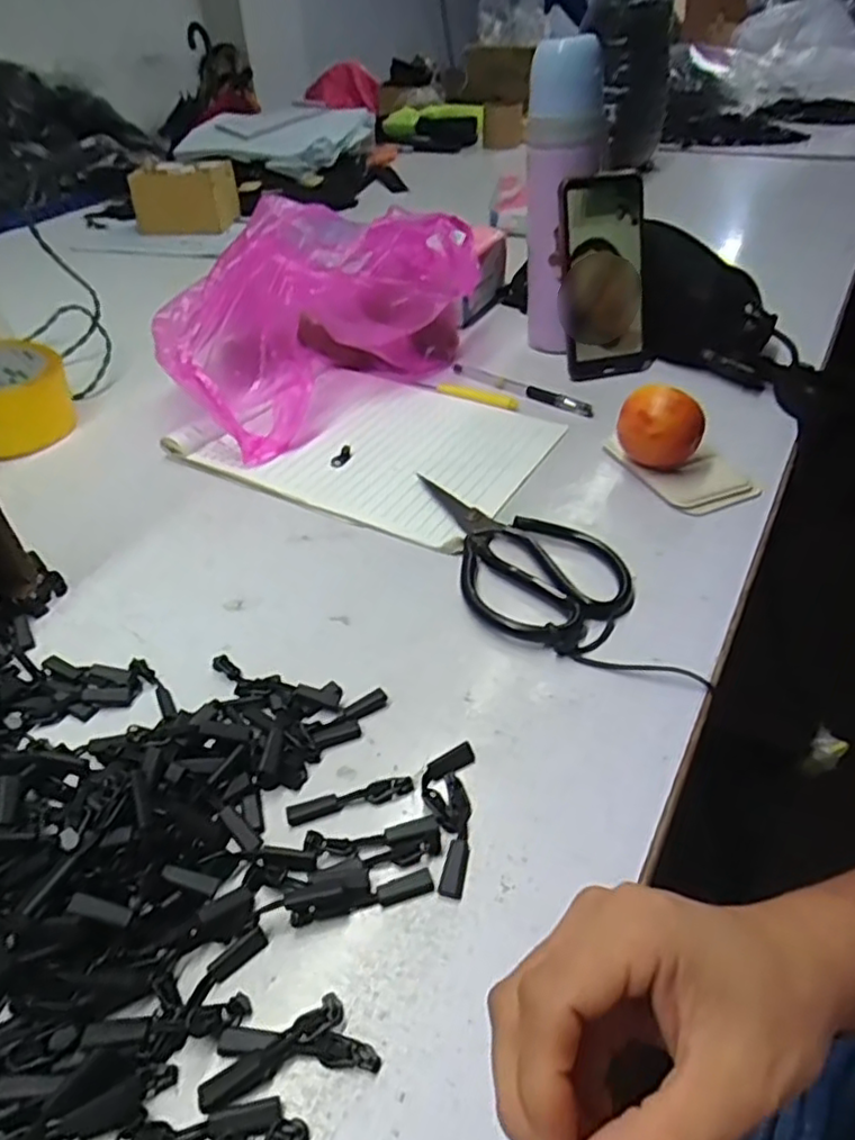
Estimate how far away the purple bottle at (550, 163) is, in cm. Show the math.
Endpoints: (564, 38), (562, 355)
Real size ~ 28.1 cm
Size in the image = sqrt((564 - 562)**2 + (355 - 38)**2) = 317 px
Focal length ~ 690 px
Distance = focal length * real size / size in the image = 690 * 28.1 / 317 = 61.2 cm
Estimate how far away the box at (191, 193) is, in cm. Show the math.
Endpoints: (131, 199), (238, 196)
Real size ~ 16.7 cm
Size in the image = sqrt((238 - 131)**2 + (199 - 196)**2) = 107 px
Distance = focal length * real size / size in the image = 690 * 16.7 / 107 = 107.7 cm
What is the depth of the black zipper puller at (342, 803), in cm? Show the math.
Endpoints: (286, 818), (413, 783)
Real size ~ 6.2 cm
Size in the image = sqrt((413 - 286)**2 + (818 - 783)**2) = 132 px
Distance = focal length * real size / size in the image = 690 * 6.2 / 132 = 32.4 cm
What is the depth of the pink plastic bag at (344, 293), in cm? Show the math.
Endpoints: (152, 330), (458, 330)
Real size ~ 27.1 cm
Size in the image = 458 - 152 = 306 px
Distance = focal length * real size / size in the image = 690 * 27.1 / 306 = 61.1 cm
